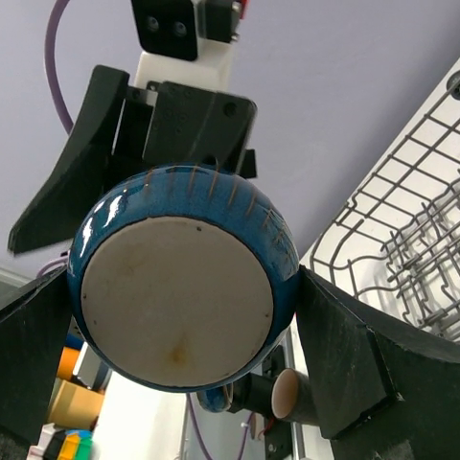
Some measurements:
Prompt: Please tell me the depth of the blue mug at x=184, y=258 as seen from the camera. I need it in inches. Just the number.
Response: 4.4

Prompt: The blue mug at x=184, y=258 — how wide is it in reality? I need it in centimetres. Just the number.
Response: 7.3

